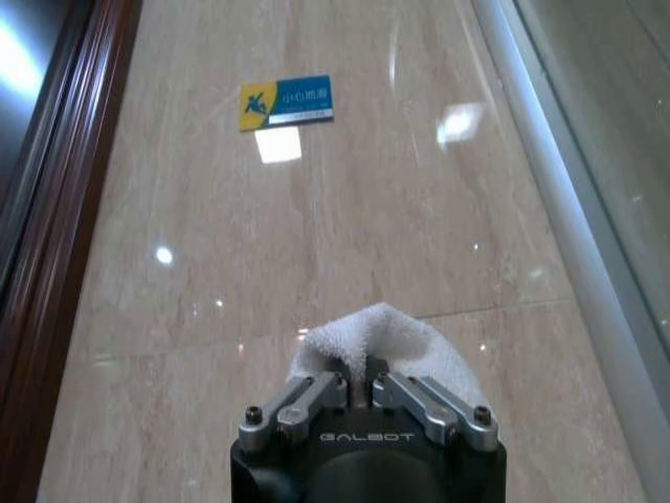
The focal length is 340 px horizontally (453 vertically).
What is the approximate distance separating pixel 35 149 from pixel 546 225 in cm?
59.5

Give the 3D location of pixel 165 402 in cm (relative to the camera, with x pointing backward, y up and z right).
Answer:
(-30.3, -9.8, -15.5)

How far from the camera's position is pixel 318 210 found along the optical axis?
376mm

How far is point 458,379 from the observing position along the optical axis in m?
0.190

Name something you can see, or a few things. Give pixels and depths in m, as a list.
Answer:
- towel (378,333): 0.195 m

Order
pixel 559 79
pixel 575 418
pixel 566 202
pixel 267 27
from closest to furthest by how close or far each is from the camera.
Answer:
1. pixel 575 418
2. pixel 566 202
3. pixel 559 79
4. pixel 267 27

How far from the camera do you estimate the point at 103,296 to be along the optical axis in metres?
0.345

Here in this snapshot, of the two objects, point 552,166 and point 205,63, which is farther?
point 205,63

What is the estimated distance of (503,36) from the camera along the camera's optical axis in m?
0.452

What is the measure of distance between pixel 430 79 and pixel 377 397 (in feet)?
1.246

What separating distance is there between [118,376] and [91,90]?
0.295m

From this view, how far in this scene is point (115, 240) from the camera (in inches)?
14.59

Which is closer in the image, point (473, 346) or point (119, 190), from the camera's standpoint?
point (473, 346)

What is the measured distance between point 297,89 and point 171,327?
0.884 ft

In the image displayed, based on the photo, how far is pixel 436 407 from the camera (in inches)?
5.23

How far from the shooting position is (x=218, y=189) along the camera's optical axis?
1.287 ft

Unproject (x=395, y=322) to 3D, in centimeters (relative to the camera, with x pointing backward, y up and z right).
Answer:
(-20.0, -2.9, 3.3)

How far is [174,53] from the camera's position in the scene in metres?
0.480
